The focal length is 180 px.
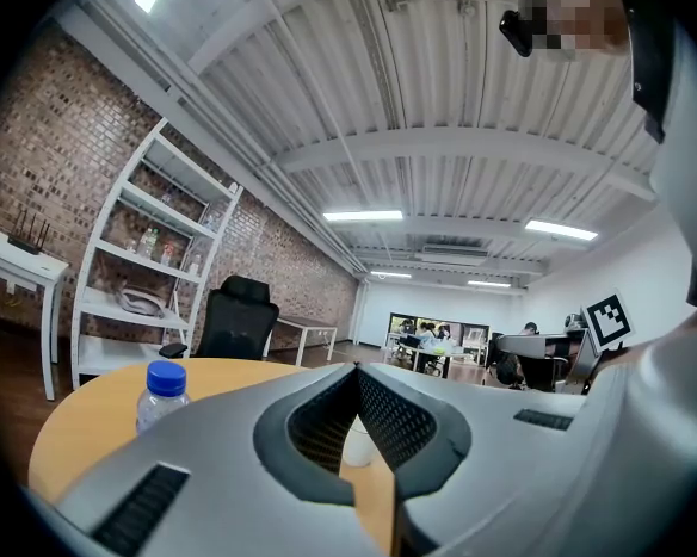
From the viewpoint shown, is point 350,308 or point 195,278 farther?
point 350,308

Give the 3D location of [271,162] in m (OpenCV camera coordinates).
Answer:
(-0.979, -1.433, 1.943)

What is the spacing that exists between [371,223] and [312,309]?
248.0 cm

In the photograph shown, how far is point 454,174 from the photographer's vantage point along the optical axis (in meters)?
1.940

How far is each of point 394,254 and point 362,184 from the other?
2.750 m

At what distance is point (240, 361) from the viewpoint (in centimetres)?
67.1

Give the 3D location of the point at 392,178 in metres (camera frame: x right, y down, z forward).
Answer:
(0.610, -1.432, 2.327)

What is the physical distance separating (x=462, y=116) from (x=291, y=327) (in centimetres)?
421.8

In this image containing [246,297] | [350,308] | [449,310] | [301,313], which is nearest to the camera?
[246,297]

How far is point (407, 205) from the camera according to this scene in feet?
9.419

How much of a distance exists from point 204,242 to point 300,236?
1899 mm

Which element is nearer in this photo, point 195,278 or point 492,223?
point 195,278

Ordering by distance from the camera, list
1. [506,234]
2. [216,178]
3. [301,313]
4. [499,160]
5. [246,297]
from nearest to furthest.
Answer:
[246,297] → [499,160] → [216,178] → [506,234] → [301,313]

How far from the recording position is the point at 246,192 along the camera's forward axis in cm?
229.1

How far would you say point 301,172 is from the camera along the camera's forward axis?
2.582 meters

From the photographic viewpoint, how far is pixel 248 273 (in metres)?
2.568

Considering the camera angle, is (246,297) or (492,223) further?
(492,223)

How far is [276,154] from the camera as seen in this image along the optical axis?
225.5 cm

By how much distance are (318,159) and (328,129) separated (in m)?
0.384

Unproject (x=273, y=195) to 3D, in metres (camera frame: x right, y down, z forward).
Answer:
(-1.238, -1.360, 2.714)

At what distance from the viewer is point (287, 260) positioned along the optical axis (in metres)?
3.307

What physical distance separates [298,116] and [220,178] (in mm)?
1245

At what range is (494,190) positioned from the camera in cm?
192.9
